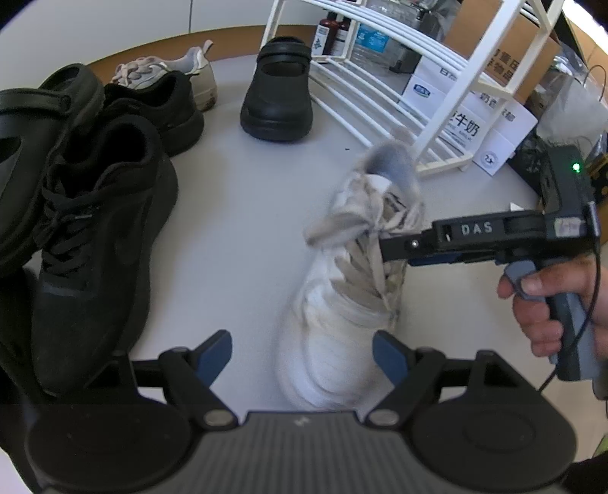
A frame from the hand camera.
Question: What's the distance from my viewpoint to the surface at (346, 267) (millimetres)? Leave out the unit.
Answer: 219

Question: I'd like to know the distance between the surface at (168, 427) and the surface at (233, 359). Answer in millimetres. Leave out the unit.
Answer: 193

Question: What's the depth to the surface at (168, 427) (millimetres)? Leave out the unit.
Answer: 53

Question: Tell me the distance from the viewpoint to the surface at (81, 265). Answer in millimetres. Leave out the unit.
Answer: 179

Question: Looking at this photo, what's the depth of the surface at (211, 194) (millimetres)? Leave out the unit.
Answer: 321

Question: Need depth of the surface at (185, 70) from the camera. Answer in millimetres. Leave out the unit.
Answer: 338

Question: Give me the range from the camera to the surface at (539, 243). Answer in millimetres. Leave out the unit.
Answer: 135

